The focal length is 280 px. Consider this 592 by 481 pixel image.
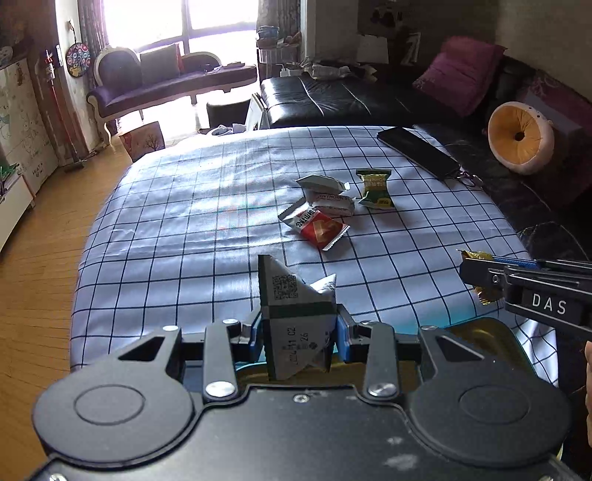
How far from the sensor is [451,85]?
1428mm

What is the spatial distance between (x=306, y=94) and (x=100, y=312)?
165.9cm

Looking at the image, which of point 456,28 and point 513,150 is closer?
point 513,150

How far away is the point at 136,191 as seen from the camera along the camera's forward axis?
0.40m

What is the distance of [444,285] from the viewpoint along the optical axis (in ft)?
0.97

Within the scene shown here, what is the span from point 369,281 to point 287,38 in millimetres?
2539

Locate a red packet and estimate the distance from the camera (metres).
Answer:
(318, 228), 0.339 metres

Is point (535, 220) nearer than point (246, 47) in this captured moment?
Yes

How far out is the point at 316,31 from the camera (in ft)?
5.55

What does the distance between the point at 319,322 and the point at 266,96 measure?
1835mm

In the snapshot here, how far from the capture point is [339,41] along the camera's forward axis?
70.23 inches

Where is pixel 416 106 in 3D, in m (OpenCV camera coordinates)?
(0.662, -0.801, 1.386)

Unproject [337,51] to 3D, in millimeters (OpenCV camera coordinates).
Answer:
(278, -1554, 1841)

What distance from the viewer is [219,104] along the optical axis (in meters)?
1.64

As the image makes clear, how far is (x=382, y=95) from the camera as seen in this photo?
1467 mm

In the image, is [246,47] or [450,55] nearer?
[450,55]

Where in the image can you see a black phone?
(416, 151)

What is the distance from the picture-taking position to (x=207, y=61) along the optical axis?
223.3 centimetres

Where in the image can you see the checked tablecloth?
(184, 221)

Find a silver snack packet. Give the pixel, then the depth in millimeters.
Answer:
(296,326), 129 millimeters

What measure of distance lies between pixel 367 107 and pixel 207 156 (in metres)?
1.15

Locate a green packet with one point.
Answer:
[374, 187]
